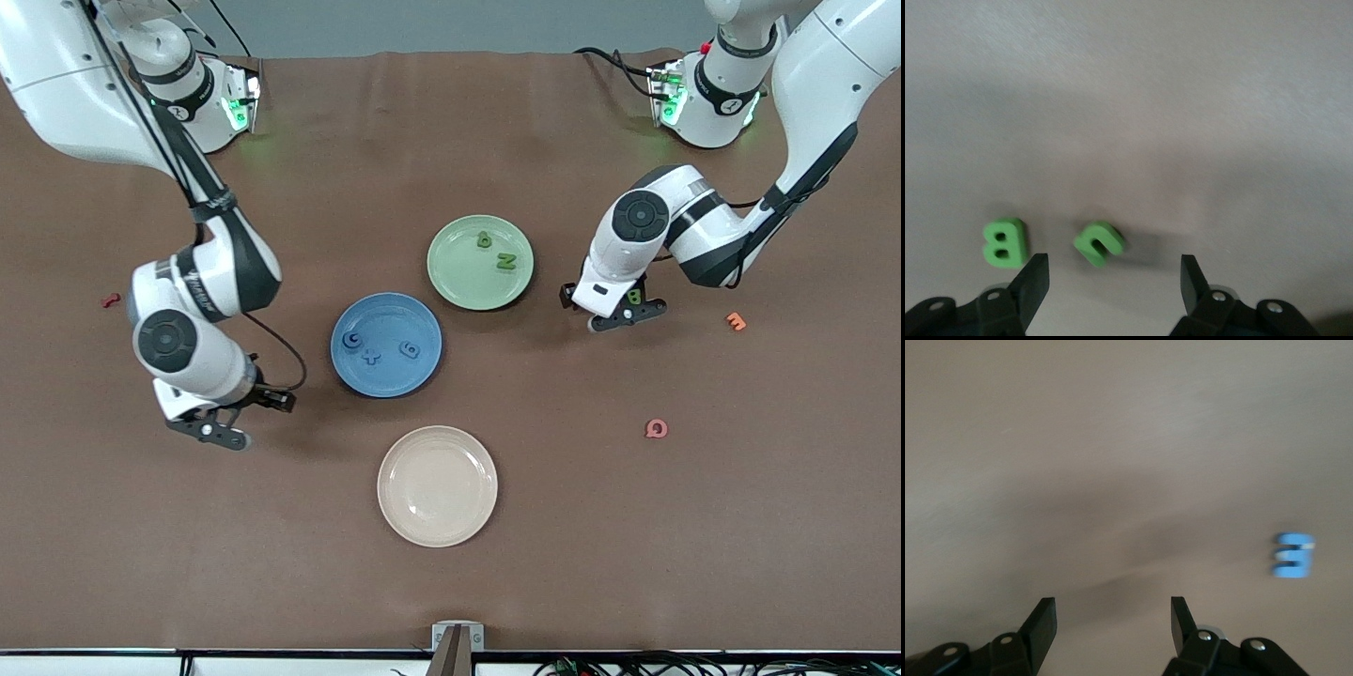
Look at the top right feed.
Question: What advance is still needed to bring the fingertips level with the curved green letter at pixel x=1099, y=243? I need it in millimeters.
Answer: 9 mm

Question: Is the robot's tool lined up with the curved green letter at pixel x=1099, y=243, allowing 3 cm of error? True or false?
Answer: true

